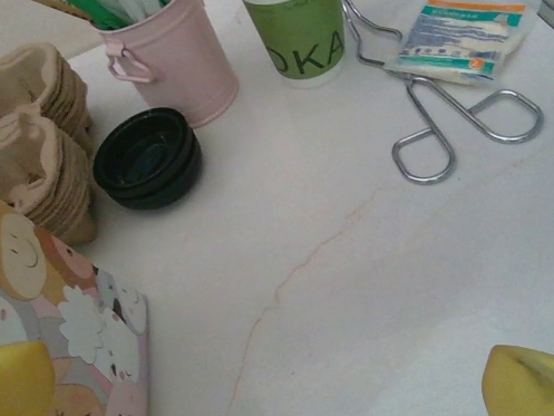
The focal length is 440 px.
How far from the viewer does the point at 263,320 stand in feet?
0.961

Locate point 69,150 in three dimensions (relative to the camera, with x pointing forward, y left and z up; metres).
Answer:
(0.344, 0.166, 0.046)

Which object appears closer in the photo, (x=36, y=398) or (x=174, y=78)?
(x=36, y=398)

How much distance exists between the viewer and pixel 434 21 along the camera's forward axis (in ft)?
1.275

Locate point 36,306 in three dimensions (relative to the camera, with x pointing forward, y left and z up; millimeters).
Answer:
(202, 114, -46)

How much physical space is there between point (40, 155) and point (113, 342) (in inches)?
7.91

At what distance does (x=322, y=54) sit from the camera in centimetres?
37.2

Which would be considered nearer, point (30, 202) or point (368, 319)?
point (368, 319)

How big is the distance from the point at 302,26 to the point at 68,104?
220 millimetres

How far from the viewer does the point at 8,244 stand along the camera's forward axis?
0.201m

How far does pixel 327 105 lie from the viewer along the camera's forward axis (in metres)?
0.385

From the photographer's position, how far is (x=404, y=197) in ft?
1.030

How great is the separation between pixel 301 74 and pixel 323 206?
132 mm

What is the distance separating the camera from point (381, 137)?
0.349m

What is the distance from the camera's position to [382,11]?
1.422ft

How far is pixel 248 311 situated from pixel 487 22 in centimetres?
30.9

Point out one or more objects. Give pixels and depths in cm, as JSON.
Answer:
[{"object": "pink cup", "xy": [181, 54], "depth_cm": 35.9}]

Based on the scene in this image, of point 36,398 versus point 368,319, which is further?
point 368,319
